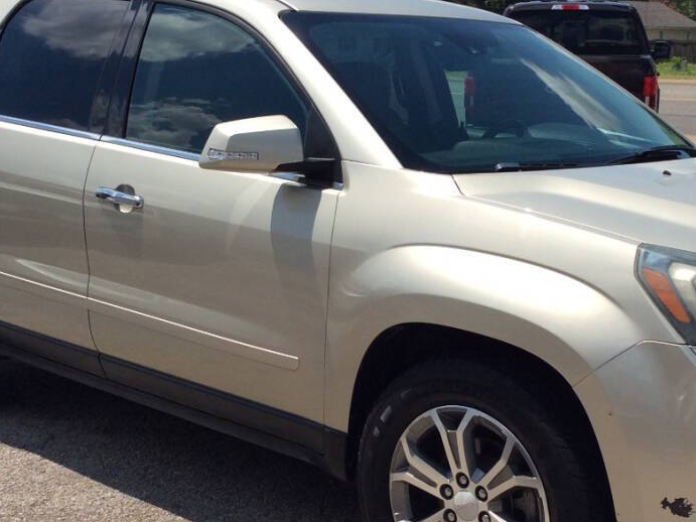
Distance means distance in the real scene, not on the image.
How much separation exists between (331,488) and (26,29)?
214 cm

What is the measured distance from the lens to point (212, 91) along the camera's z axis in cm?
405

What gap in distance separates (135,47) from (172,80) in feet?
0.79

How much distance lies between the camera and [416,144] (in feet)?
11.9

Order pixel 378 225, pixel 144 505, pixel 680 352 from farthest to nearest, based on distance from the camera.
pixel 144 505 → pixel 378 225 → pixel 680 352

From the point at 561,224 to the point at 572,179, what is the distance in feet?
1.45

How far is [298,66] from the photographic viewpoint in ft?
12.4

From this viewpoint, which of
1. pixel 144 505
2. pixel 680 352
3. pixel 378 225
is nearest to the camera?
pixel 680 352

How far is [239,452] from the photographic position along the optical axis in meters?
4.94

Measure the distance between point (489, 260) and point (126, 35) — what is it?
1.88 meters

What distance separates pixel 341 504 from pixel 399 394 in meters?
1.20

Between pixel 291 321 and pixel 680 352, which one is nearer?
pixel 680 352

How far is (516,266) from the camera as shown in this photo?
3077 mm

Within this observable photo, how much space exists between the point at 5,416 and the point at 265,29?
2472 millimetres

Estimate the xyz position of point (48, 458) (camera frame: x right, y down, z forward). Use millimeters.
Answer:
(-1218, 806, 4912)

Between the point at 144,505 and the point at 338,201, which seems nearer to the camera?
the point at 338,201

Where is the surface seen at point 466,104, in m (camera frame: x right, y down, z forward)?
(0.40, -0.52, 4.01)

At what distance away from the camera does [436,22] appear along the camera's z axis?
4.39m

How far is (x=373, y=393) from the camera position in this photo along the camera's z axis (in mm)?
3555

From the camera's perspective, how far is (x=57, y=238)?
438 cm

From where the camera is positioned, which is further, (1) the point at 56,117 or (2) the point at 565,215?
(1) the point at 56,117

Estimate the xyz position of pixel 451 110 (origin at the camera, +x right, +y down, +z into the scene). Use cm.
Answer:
(34, -49, 392)

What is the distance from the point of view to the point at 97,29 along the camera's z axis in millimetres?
4502
